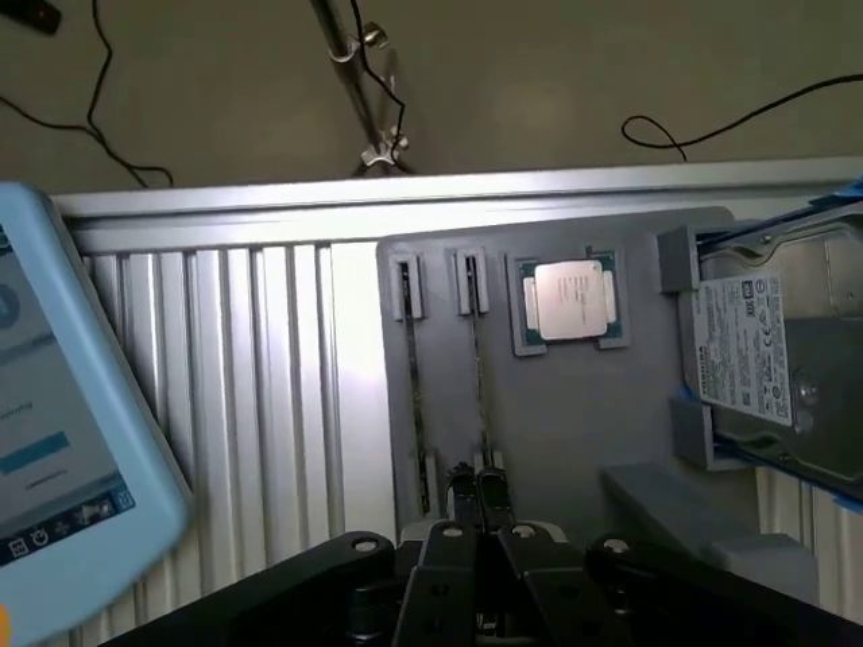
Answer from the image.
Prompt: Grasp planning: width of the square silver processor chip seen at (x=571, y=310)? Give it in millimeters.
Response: About 38 mm.

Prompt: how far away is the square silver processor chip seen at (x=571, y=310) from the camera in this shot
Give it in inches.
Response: That's 11.5 in.

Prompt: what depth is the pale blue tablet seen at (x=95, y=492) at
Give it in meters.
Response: Roughly 0.277 m from the viewpoint.

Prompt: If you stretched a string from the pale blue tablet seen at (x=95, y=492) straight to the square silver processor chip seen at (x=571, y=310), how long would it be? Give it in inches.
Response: I'd say 10.7 in.

